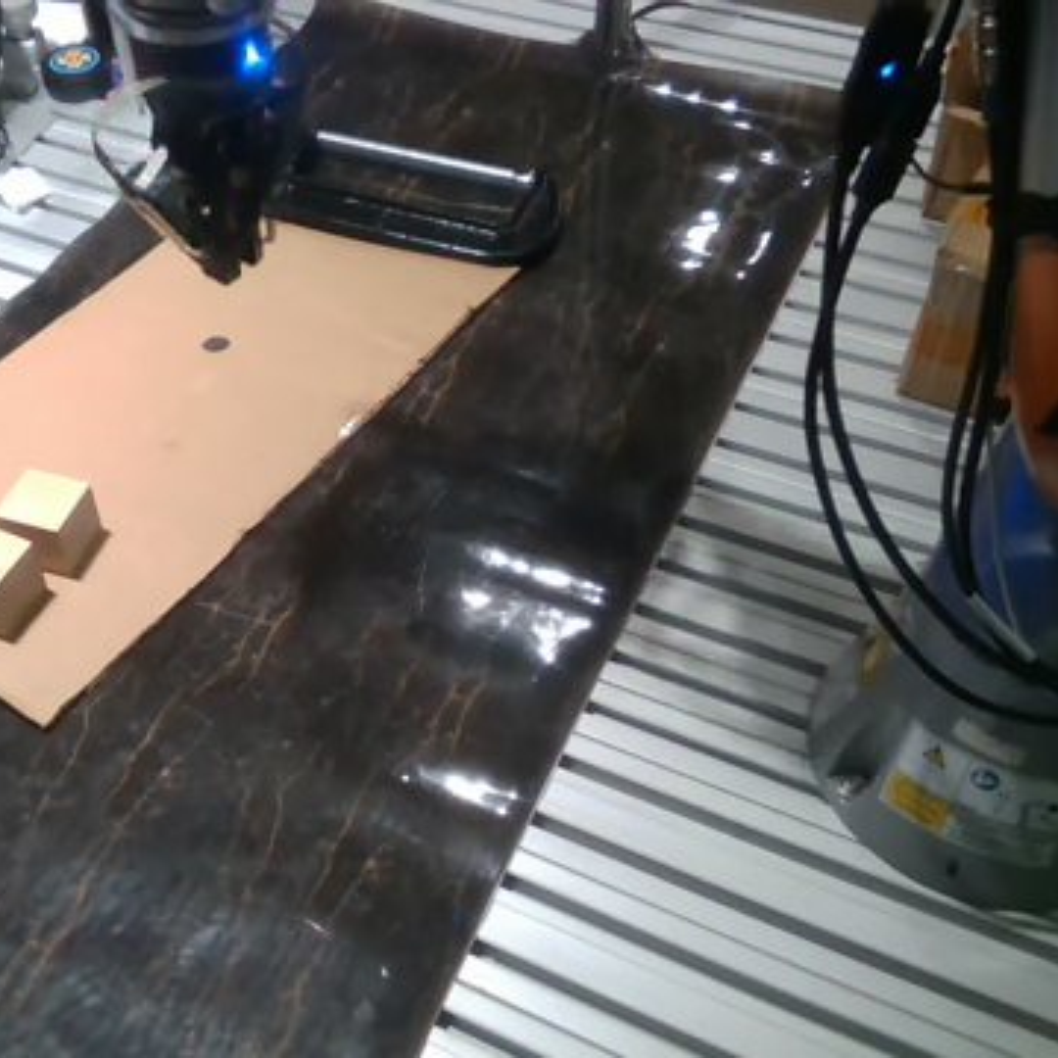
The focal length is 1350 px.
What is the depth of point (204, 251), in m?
0.813
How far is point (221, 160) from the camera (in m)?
0.762
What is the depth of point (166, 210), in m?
0.755
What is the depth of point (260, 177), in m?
0.802
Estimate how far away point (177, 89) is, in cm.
71.4
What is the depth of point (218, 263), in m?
0.824
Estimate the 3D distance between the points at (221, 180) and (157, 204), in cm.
4.7
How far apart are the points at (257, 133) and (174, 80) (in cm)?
7.6
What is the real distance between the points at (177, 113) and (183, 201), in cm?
7.8
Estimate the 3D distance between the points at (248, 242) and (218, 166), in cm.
8.8
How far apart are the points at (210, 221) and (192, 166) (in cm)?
4.2
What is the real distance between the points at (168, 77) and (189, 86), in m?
0.011
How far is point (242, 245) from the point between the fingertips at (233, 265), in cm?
1.5
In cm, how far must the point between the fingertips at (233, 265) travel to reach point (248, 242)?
1.7
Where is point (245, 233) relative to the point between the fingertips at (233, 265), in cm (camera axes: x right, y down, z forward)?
0.8, -1.9, -0.8
